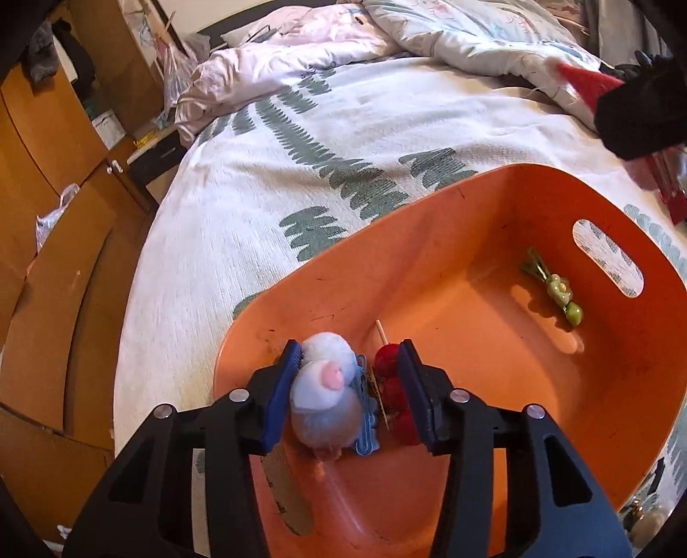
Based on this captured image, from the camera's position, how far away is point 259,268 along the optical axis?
0.20 meters

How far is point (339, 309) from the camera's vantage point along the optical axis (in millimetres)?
130

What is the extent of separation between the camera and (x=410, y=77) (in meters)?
0.43

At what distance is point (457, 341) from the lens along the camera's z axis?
0.445 feet

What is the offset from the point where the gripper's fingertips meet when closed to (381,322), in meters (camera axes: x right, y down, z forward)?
(0.021, -0.010, 0.018)

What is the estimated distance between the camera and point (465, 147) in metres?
0.20

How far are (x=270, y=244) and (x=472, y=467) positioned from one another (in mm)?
206

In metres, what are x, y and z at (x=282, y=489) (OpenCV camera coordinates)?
(-0.033, 0.112, 0.106)

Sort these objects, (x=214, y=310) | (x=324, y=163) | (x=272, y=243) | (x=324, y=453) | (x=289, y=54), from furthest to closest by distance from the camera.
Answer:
(x=289, y=54) → (x=324, y=163) → (x=272, y=243) → (x=214, y=310) → (x=324, y=453)

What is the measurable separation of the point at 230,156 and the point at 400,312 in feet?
1.14

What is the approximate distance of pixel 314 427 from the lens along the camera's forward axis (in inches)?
3.74

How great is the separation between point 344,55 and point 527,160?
65.7 cm

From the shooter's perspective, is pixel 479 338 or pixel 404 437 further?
pixel 479 338

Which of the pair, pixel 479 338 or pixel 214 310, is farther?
pixel 214 310

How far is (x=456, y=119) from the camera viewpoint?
0.26 meters

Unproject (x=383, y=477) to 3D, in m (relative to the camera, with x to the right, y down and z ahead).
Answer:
(0.019, 0.098, 0.105)

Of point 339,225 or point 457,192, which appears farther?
point 339,225

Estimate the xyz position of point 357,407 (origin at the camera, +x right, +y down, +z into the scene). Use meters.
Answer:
(0.006, 0.055, 0.106)

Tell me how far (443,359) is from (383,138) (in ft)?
0.81

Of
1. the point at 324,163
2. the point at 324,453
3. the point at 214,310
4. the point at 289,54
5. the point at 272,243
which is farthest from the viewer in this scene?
the point at 289,54

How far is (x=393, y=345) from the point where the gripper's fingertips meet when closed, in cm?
2.6

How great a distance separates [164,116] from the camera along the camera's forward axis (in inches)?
38.77

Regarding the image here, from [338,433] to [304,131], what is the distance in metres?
0.39

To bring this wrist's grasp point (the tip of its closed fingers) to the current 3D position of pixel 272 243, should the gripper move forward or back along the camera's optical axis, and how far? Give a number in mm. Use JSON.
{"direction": "forward", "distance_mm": 86}

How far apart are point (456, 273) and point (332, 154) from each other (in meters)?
0.21

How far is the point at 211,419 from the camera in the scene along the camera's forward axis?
0.06 metres

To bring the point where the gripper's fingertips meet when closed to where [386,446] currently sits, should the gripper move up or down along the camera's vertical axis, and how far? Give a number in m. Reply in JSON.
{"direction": "down", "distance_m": 0.049}
